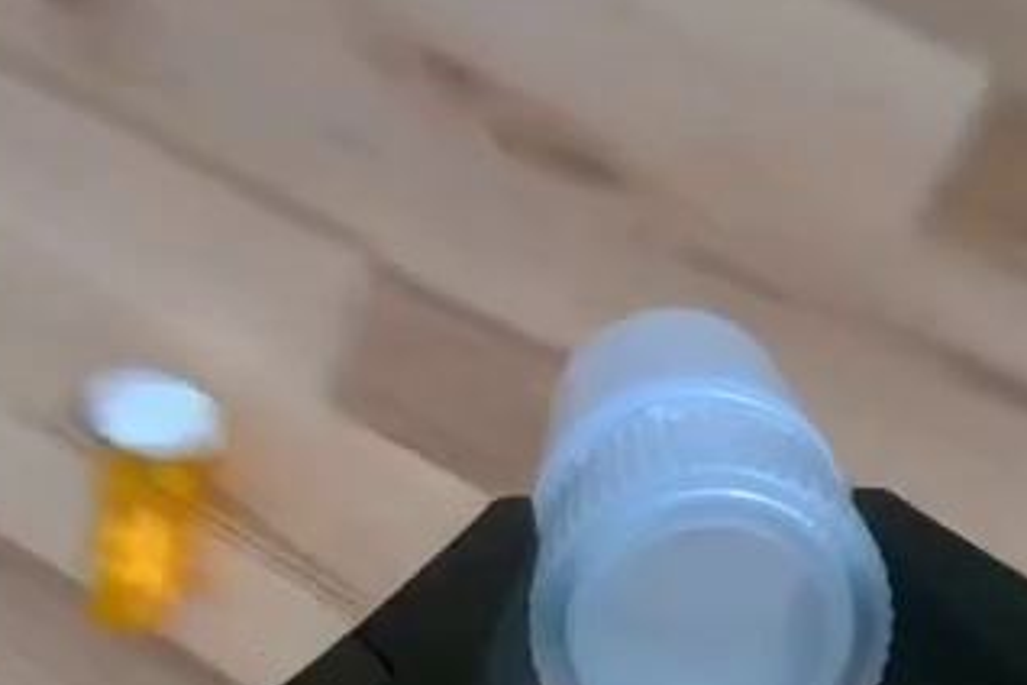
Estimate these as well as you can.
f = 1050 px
Q1. How far away from the viewer does the small white bottle at [705, 589] sit?
A) 134 millimetres
B) 86 millimetres
A1. B

Q2. The orange bottle at [146, 495] width?
A) 17 millimetres
B) 30 millimetres
C) 10 millimetres
A2. B

